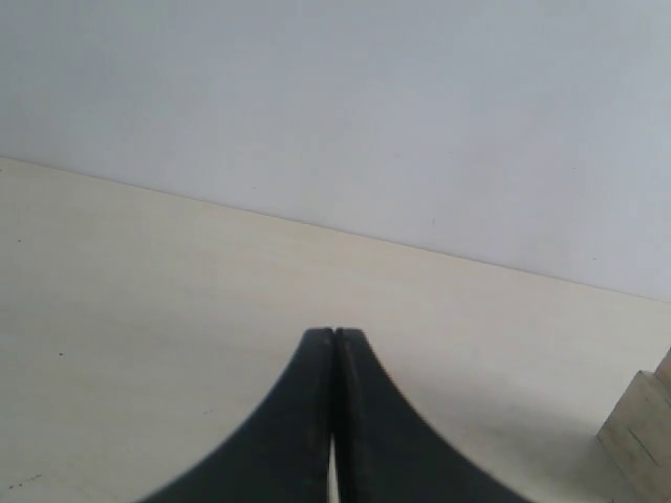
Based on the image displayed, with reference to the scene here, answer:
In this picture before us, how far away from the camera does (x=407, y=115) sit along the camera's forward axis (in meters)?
0.65

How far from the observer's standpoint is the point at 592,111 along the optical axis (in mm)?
646

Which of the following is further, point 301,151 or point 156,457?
point 301,151

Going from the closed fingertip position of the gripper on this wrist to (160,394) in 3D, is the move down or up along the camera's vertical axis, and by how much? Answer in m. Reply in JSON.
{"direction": "down", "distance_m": 0.092}

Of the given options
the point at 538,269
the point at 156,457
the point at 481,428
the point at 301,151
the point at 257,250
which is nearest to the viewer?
the point at 156,457

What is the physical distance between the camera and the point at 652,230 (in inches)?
28.72

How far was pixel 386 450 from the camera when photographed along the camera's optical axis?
0.07 meters

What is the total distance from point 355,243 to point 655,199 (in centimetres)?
41.1

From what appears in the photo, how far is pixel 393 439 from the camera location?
0.07 meters

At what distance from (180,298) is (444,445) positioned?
456 mm

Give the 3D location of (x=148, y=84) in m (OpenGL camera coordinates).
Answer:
(-0.223, 0.173, -0.625)

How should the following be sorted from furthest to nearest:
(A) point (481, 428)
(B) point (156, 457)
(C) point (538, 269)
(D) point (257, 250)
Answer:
(C) point (538, 269) > (D) point (257, 250) > (A) point (481, 428) > (B) point (156, 457)

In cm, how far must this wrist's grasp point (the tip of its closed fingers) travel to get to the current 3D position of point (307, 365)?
2.5

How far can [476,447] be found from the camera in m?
0.42

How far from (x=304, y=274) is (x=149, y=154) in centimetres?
26.3

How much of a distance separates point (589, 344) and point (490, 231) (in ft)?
0.63

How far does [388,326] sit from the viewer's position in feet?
1.77

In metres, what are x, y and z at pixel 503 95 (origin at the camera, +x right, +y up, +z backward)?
(0.208, 0.162, -0.635)

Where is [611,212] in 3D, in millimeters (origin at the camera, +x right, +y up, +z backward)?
(381, 22, -715)

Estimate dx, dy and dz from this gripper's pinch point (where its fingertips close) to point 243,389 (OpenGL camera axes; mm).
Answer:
(-74, -97, -294)

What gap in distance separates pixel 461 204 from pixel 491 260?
0.10m

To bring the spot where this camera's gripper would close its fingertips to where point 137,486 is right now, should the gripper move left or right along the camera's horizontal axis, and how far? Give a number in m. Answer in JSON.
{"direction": "left", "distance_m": 0.122}

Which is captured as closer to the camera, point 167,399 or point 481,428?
point 167,399

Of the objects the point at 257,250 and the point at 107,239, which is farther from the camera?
the point at 257,250

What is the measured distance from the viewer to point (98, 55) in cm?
60.8

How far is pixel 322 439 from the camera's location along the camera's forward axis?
76 millimetres

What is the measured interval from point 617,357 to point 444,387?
0.848 feet
